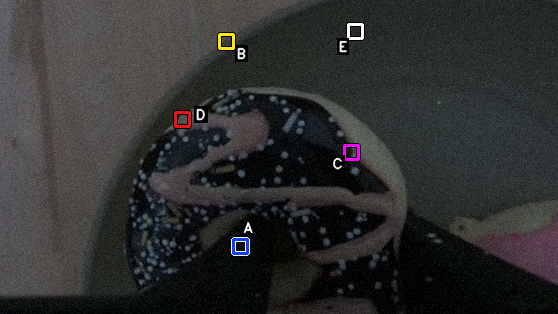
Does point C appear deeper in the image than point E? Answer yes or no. no
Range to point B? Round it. 13 centimeters
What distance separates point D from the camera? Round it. 9 centimeters
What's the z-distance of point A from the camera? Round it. 8 centimeters
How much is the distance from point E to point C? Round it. 5 centimeters
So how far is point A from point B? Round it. 8 centimeters
